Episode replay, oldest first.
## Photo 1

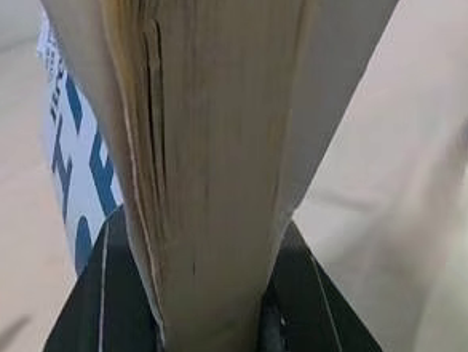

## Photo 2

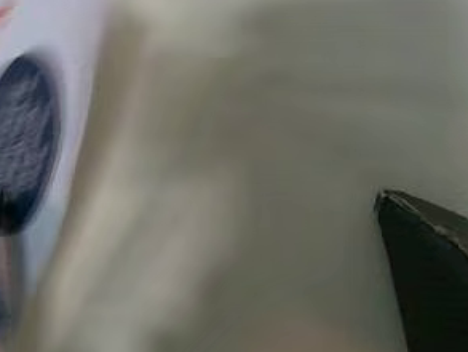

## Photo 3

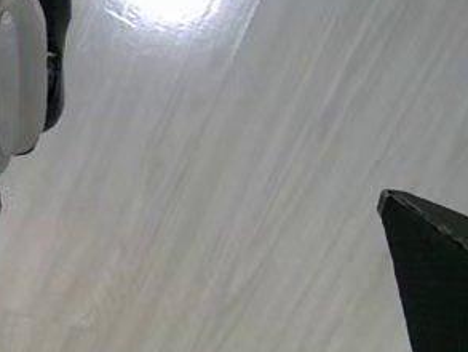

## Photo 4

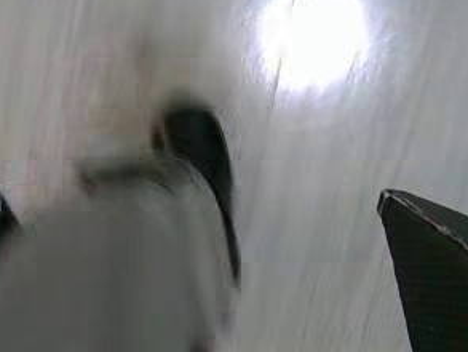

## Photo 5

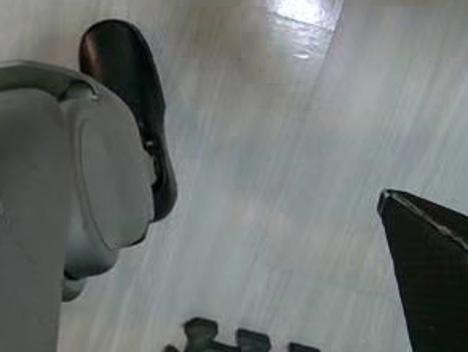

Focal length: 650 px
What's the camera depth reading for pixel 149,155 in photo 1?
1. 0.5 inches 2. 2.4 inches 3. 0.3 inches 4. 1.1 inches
2

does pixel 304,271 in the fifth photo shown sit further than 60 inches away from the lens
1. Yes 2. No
2

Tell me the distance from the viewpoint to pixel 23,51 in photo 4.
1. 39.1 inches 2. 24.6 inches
2

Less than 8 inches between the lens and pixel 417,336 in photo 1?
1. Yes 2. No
2

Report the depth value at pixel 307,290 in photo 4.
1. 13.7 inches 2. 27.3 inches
2

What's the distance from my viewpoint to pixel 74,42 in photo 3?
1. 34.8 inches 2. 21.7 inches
2

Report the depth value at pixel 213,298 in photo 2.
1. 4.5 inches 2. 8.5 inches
1

